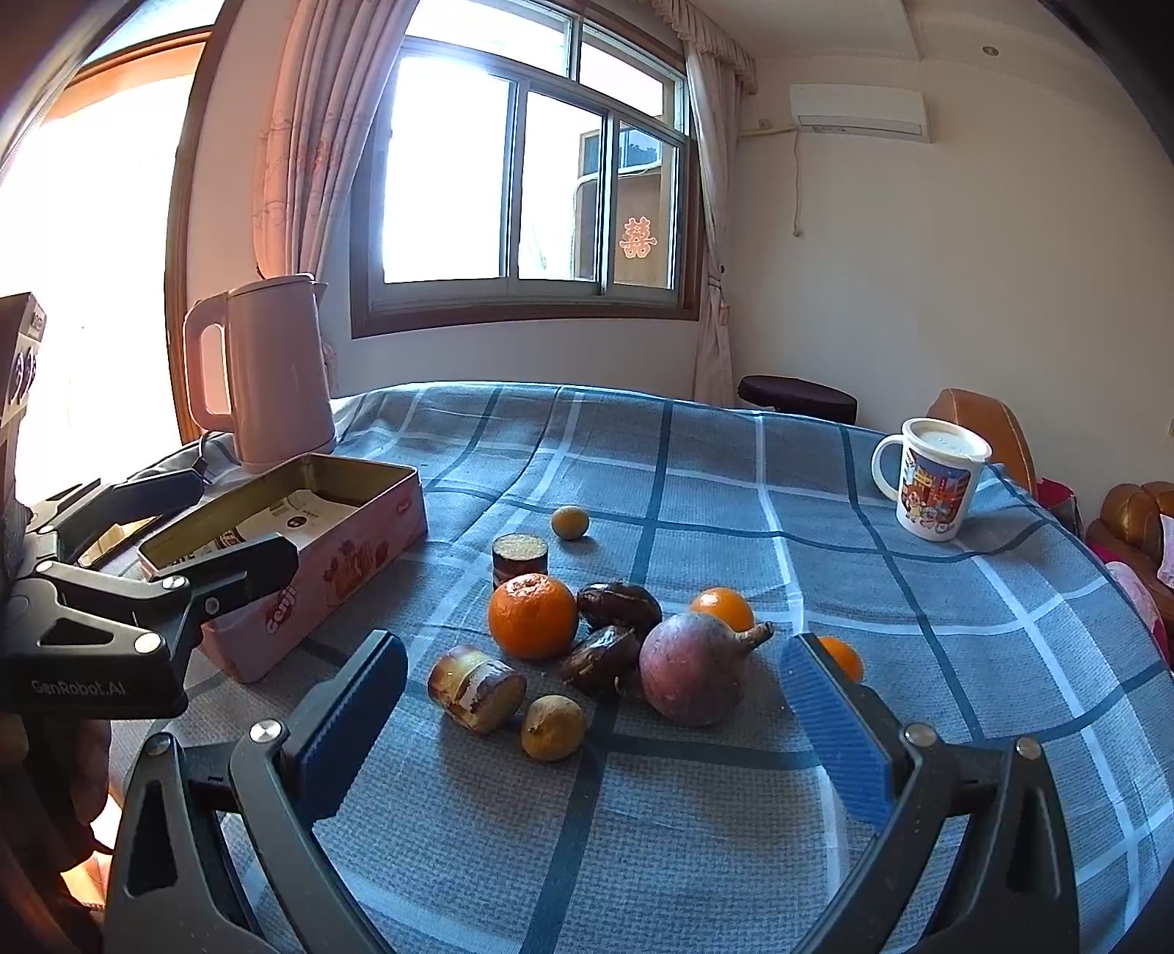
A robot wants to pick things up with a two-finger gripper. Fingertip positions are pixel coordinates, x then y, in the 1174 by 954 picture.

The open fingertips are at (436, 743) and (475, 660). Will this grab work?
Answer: Yes

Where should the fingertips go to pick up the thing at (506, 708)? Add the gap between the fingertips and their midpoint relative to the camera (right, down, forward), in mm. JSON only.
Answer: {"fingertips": [[445, 754], [507, 661]], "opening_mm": 61, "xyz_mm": [-51, 90, 184]}

